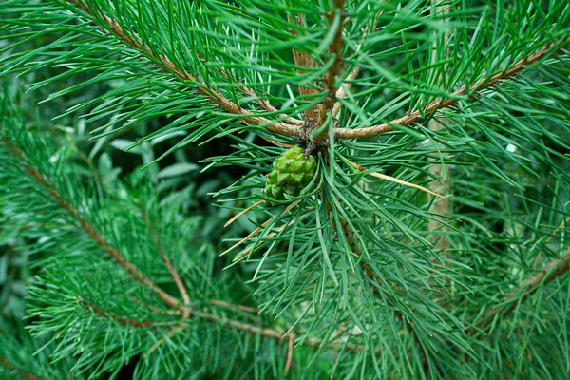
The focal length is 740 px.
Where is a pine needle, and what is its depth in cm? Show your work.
Location: (389, 178)
Edge pixels: (339, 155), (443, 197)
Span in the image = √((443 - 339)² + (197 - 155)²) = 112 px
Actual span ≈ 6.2 cm
Depth = focal length · actual span / span in the image = 740 · 6.2 / 112 = 41.0 cm
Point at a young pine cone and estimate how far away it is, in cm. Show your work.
Location: (290, 174)
Edge pixels: (271, 197), (306, 156)
Span in the image = √((306 - 271)² + (197 - 156)²) = 54 px
Actual span ≈ 2.9 cm
Depth = focal length · actual span / span in the image = 740 · 2.9 / 54 = 39.7 cm
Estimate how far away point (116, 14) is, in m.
0.392
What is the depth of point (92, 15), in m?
0.394
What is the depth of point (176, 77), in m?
0.407
